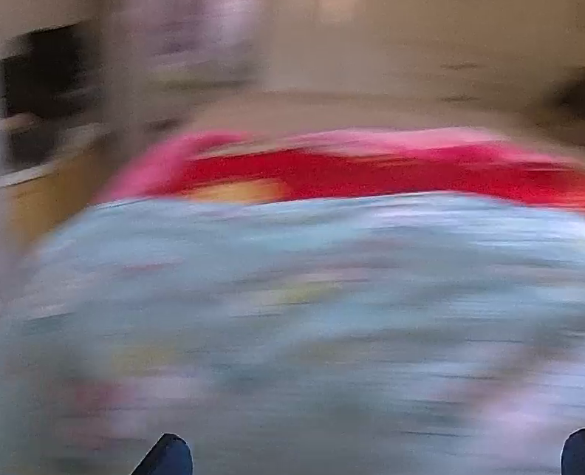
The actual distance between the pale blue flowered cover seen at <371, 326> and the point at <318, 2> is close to 2.47 m.
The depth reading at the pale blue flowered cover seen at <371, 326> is 0.31 m.
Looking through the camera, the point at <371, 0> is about 2.33 m away.
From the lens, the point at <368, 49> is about 2.47 m away.
